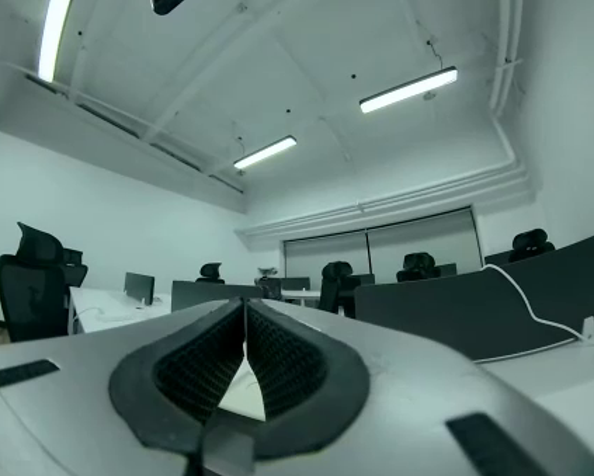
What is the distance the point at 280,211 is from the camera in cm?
440.5

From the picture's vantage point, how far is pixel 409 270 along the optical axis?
2.49 meters

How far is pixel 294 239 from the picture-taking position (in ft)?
15.63

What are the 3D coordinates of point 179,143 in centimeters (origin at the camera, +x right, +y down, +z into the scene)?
(-220.9, -175.5, 332.4)

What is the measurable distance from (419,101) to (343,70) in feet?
4.26

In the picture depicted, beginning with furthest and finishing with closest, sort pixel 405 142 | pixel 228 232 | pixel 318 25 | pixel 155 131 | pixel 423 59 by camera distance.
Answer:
pixel 228 232
pixel 405 142
pixel 155 131
pixel 423 59
pixel 318 25

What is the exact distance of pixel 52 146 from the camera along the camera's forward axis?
4.906 feet

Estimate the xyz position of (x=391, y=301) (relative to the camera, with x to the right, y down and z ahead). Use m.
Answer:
(0.280, 0.190, 0.642)

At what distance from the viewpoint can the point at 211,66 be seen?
1.81 meters

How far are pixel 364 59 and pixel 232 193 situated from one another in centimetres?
371.4

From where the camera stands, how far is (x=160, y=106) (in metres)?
2.39

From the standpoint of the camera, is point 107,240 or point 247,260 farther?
point 247,260

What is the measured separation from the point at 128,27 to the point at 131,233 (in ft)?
9.41

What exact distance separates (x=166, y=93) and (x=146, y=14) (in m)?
1.21

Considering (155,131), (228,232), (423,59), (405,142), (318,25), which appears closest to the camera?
(318,25)

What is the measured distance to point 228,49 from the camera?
1646mm

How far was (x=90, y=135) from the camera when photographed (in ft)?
6.52

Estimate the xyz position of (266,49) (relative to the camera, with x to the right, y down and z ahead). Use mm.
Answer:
(-244, -2175, 1864)

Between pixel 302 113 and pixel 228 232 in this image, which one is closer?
pixel 302 113

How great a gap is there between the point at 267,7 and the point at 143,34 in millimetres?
1491

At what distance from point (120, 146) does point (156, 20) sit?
213.1 cm

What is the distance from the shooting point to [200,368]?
6.9 centimetres
